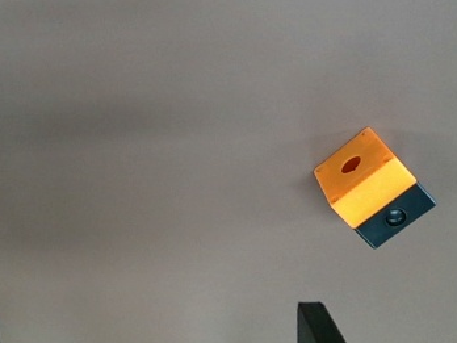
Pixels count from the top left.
### How much more must the gripper move forward for its fingers to be level with the orange cube at (369, 184)?
Something like 272 mm.

### Is the orange cube at (369, 184) found on the right side of the jaws from the camera's view?
Yes.

